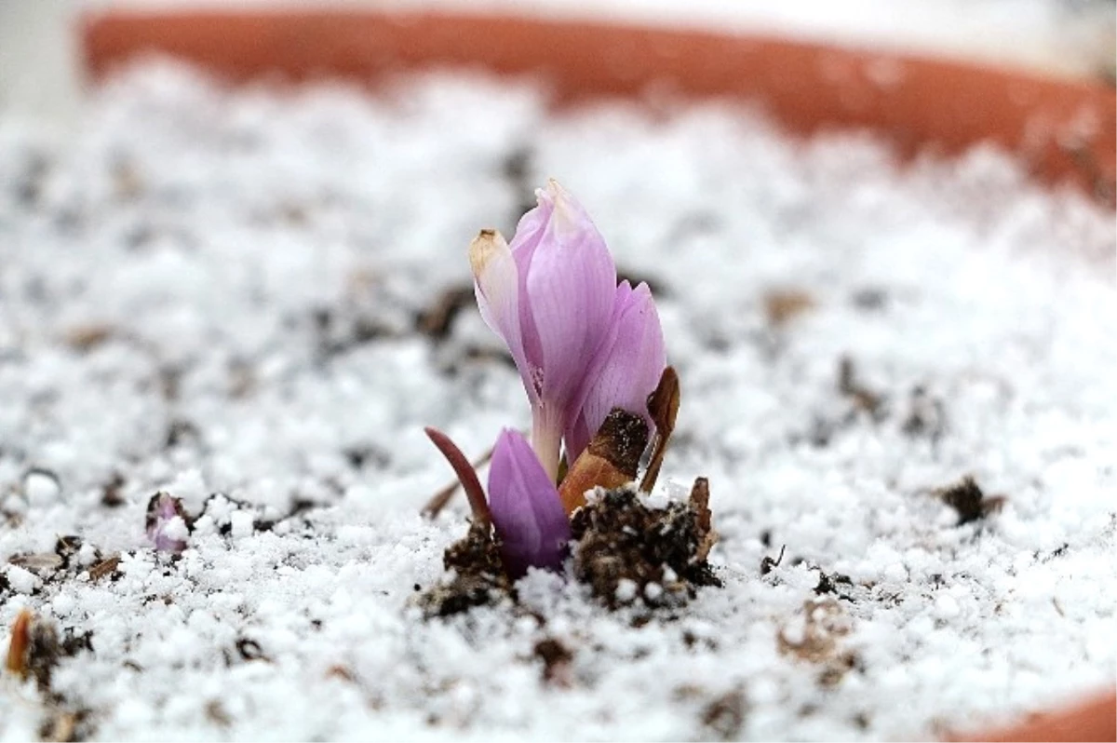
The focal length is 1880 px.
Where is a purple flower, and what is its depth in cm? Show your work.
Pixel: (547, 308)
Edges: (547, 183), (554, 480)
Span in the image = √((554 - 547)² + (480 - 183)²) = 297 px
True span ≈ 5.0 cm
Distance from the camera = focal length × true span / span in the image = 1880 × 5.0 / 297 = 31.6 cm
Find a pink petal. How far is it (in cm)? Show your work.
Pixel: (568, 297)
Edges: (565, 407), (571, 196)
Span in the image = √((571 - 565)² + (407 - 196)²) = 211 px
True span ≈ 3.5 cm
Distance from the camera = focal length × true span / span in the image = 1880 × 3.5 / 211 = 31.2 cm
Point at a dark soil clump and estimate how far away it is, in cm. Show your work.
Pixel: (643, 547)
Edges: (571, 547), (708, 548)
Span in the image = √((708 - 571)² + (548 - 547)²) = 137 px
True span ≈ 2.3 cm
Distance from the camera = focal length × true span / span in the image = 1880 × 2.3 / 137 = 31.6 cm
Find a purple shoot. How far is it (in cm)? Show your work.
Pixel: (525, 508)
Edges: (506, 428), (540, 566)
Span in the image = √((540 - 506)² + (566 - 428)²) = 142 px
True span ≈ 2.4 cm
Distance from the camera = focal length × true span / span in the image = 1880 × 2.4 / 142 = 31.8 cm
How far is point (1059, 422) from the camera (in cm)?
39.1
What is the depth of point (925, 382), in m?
0.426
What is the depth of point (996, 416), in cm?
40.5
